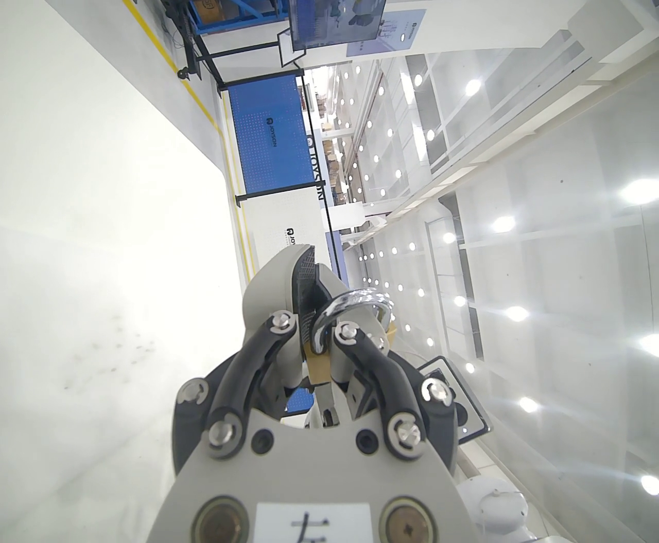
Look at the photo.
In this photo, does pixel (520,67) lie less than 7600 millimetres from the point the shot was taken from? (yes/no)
yes
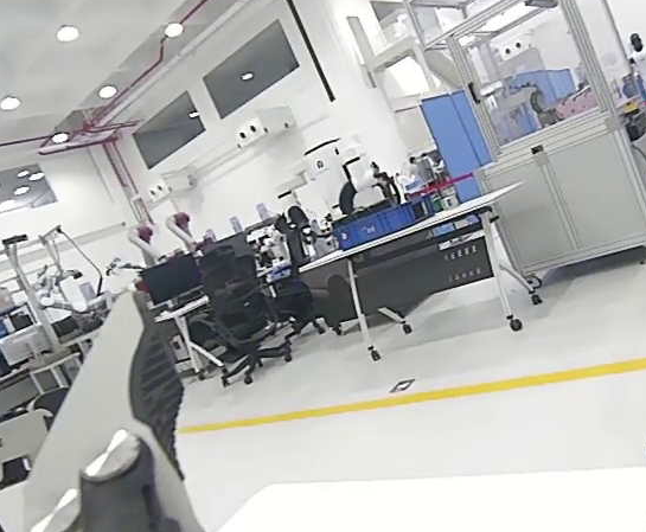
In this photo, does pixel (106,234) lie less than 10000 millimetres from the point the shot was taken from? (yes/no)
yes
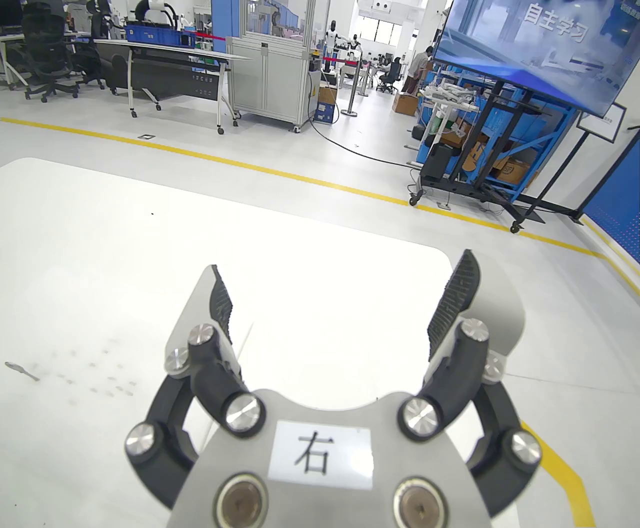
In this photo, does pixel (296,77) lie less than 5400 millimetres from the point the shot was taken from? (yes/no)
yes
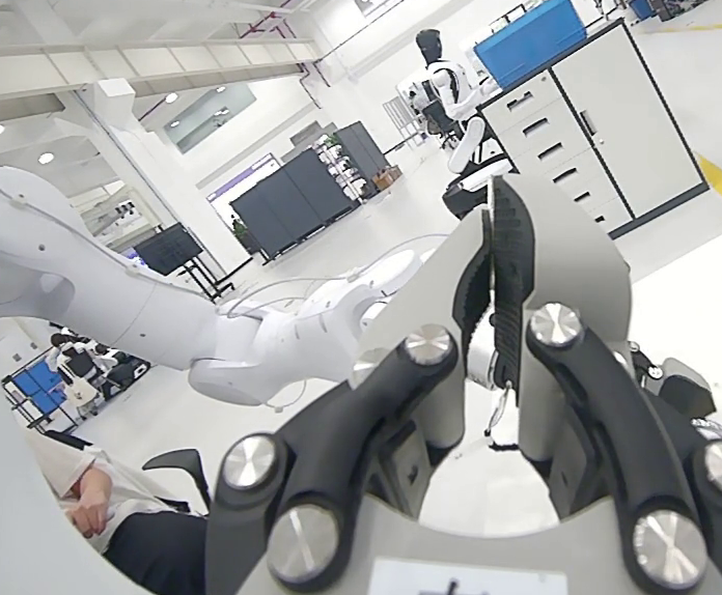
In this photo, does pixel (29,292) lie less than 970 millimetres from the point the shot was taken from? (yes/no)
yes
